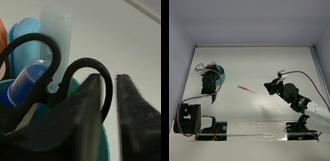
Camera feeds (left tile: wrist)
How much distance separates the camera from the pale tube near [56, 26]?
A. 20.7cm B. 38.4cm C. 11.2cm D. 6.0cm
A
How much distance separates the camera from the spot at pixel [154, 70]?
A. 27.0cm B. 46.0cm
B
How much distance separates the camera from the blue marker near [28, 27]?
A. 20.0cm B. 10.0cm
A
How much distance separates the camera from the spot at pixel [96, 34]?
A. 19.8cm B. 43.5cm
B
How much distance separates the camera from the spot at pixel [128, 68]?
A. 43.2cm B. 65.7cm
A
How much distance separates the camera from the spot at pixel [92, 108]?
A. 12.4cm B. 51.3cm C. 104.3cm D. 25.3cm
A
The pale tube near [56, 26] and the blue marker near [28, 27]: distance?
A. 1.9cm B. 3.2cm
A
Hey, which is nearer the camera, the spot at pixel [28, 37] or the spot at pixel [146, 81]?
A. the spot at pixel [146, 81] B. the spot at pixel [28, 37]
B
